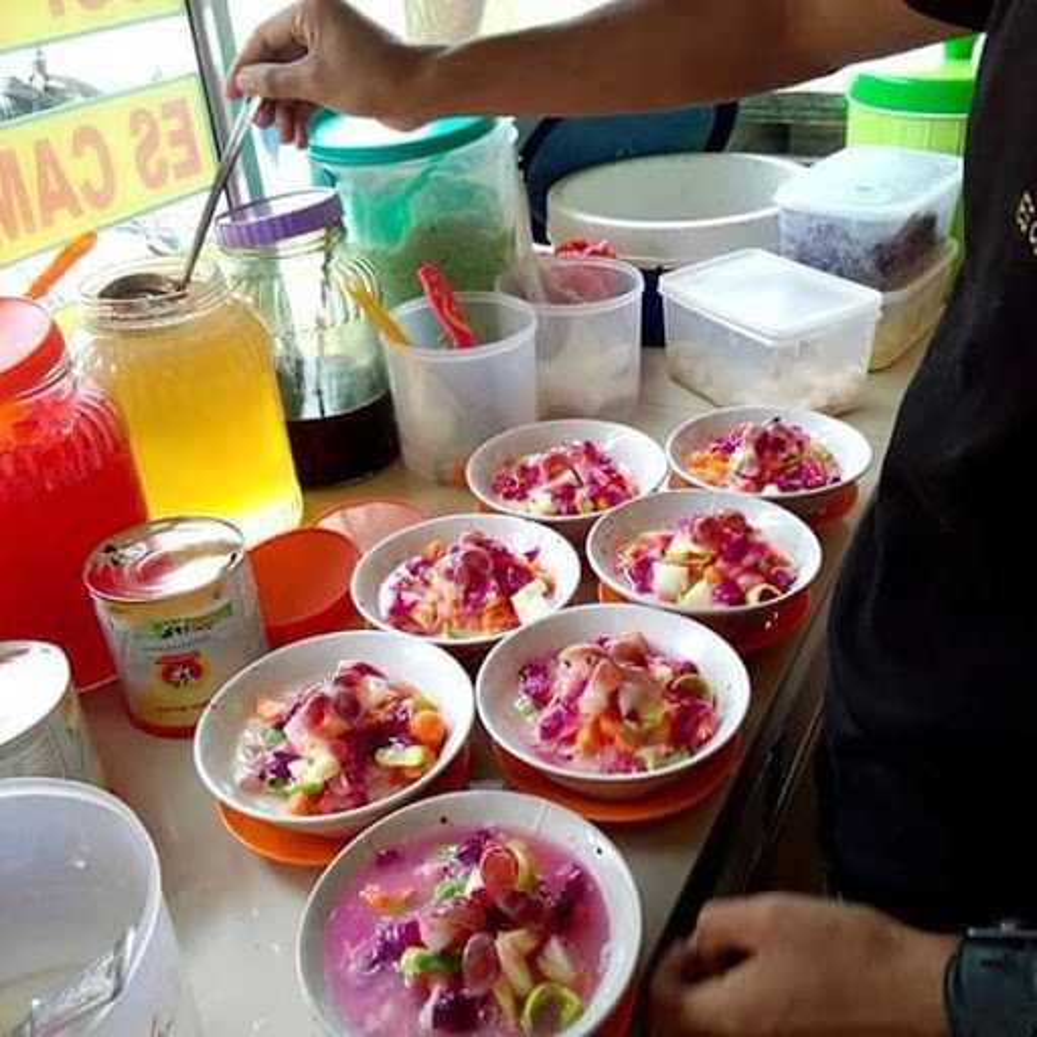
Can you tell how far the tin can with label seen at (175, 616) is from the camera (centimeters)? Close to 105.8 centimeters.
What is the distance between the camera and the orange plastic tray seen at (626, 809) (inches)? It's 39.6 inches away.
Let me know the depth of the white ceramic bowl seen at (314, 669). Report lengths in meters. Approximately 1.101 meters.
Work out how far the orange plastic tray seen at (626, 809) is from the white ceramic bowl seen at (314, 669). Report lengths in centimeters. About 21.3 centimeters.
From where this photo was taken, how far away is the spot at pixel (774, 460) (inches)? 49.6 inches, roughly.
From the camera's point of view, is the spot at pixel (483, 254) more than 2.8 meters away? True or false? False
